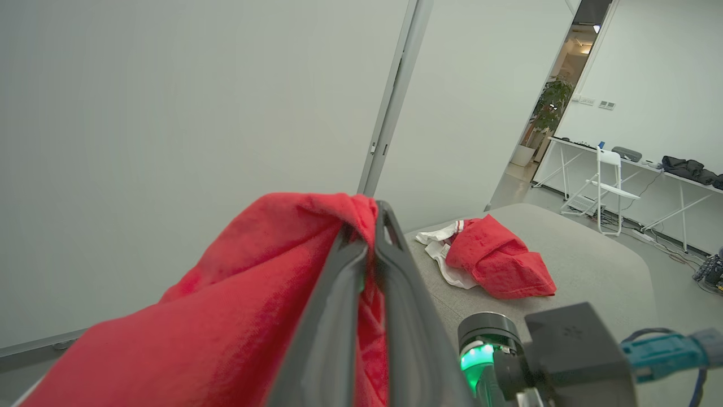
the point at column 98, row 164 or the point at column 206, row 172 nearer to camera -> the point at column 98, row 164
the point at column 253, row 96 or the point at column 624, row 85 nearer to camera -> the point at column 253, row 96
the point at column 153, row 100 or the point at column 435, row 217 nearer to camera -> the point at column 153, row 100
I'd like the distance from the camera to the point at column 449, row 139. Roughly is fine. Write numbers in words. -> one thousand forty-six millimetres
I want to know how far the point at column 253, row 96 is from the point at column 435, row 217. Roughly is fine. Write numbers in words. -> nine hundred forty-six millimetres
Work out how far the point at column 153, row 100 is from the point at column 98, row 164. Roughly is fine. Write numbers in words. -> one hundred thirty-four millimetres
